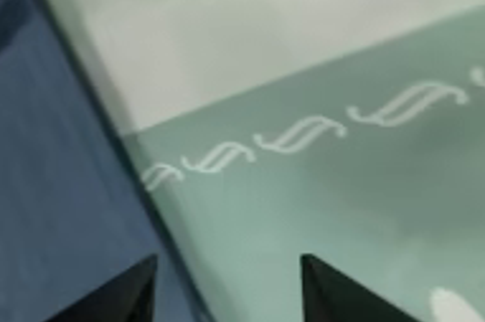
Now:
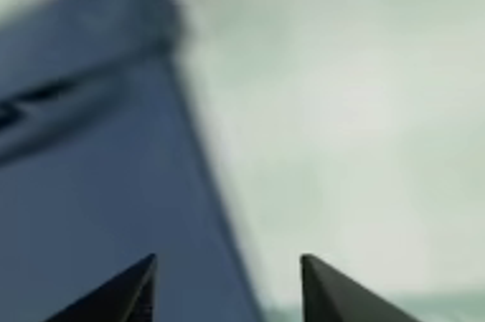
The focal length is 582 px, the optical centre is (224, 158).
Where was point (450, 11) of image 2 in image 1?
out of view
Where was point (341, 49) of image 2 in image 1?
out of view
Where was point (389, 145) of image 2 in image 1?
out of view
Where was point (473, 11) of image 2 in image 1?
out of view
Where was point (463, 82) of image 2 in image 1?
out of view
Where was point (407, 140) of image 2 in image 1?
out of view
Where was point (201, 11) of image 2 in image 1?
out of view
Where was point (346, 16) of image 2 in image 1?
out of view
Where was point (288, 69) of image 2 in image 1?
out of view
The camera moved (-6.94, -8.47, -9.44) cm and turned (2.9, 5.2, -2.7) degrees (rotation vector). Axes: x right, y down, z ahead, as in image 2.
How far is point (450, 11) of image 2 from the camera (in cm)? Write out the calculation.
Same point in image 1: out of view, so can't triangulate
Depth ≈ 23.2 cm
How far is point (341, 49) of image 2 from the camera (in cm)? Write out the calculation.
Same point in image 1: out of view, so can't triangulate
Depth ≈ 26.0 cm
